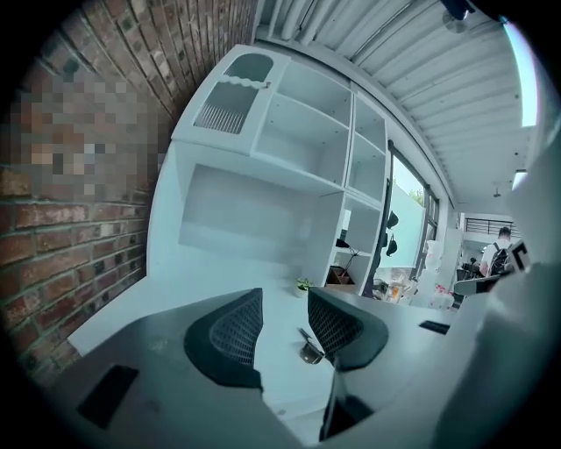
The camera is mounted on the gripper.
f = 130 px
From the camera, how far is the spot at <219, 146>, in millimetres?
around 375mm
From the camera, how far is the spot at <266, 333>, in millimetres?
around 301mm
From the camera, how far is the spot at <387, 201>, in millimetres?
around 1423mm
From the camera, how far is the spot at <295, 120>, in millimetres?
around 550mm
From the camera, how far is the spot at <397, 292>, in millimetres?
around 1361mm
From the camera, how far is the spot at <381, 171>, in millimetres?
around 613mm
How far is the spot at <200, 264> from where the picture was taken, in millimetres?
around 588mm
